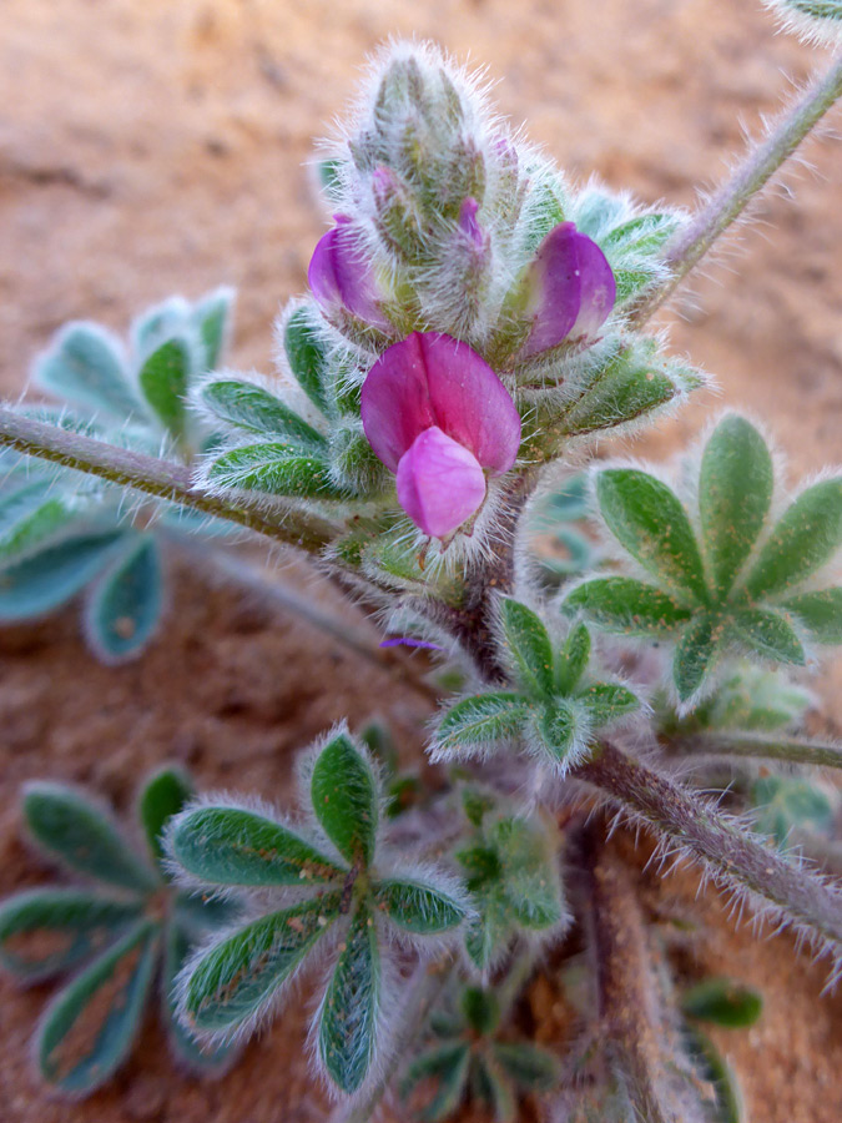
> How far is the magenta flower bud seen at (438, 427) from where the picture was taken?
I'd say 77 mm.
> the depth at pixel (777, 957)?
110 mm or so.
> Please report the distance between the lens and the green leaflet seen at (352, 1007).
Its depth is about 87 mm.
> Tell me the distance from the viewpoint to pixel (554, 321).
Around 79 mm.
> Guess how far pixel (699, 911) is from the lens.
110 mm from the camera.
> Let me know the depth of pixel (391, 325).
80 mm or so.
